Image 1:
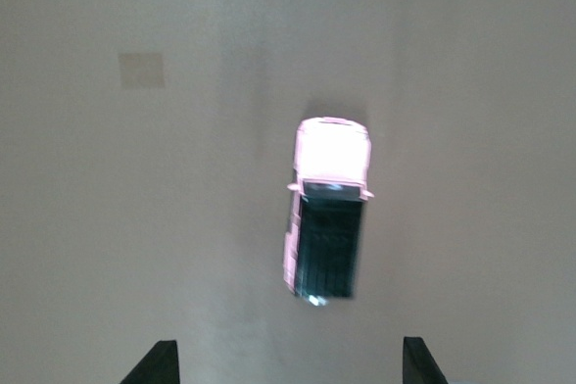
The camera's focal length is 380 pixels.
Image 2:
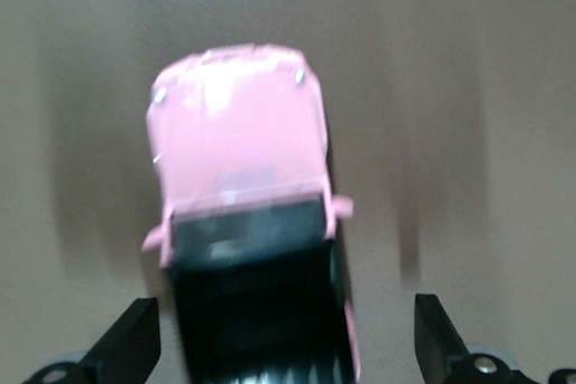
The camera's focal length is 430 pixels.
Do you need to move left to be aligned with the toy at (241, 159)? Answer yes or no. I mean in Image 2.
yes
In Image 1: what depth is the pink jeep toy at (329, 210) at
approx. 0.244 m
